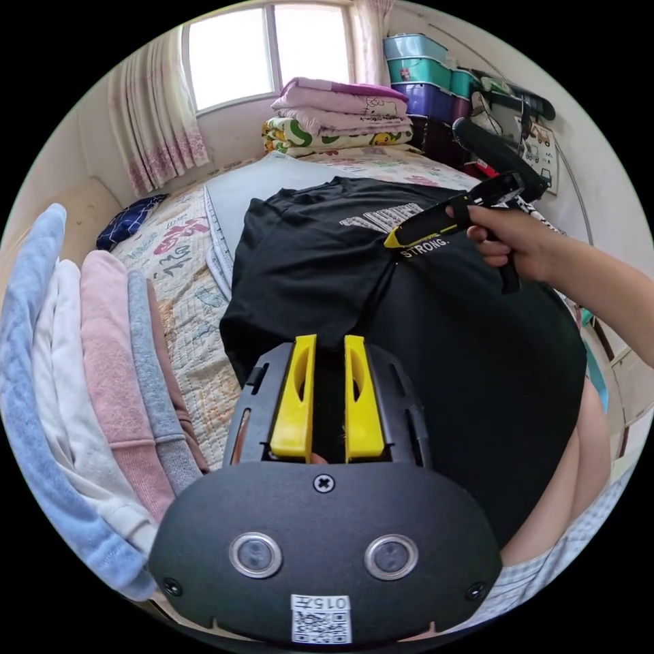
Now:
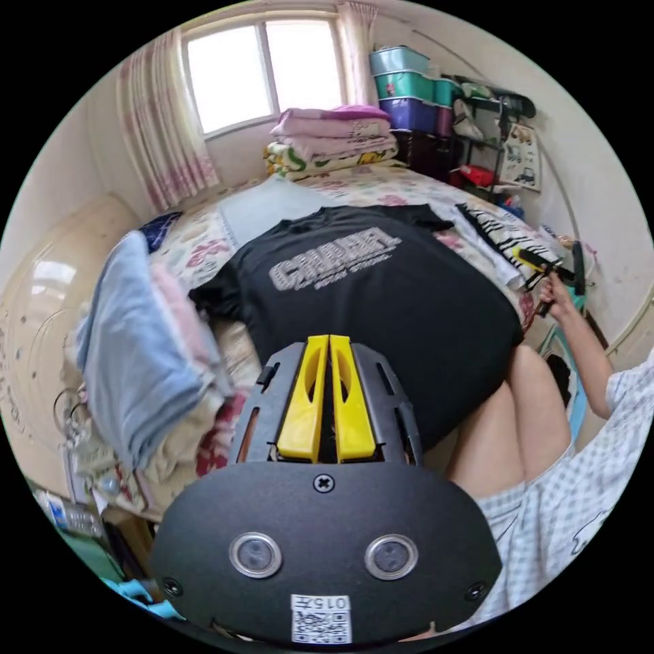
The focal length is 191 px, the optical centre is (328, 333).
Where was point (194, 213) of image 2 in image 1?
[179, 194]
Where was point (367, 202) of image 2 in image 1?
[393, 179]
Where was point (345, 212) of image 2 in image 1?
[369, 184]
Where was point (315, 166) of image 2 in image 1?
[322, 142]
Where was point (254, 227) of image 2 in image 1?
[244, 200]
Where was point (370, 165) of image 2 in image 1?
[383, 147]
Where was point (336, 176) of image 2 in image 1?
[346, 154]
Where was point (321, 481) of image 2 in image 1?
on the gripper
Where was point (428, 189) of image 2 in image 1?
[455, 177]
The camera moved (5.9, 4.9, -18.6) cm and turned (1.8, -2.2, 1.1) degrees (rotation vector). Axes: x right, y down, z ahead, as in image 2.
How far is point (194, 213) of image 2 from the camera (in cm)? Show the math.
In image 1: (179, 194)
Lens distortion: too large to triangulate
Estimated depth ≈ 106.3 cm
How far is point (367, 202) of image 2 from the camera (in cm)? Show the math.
In image 1: (393, 179)
Lens distortion: too large to triangulate
Estimated depth ≈ 69.8 cm
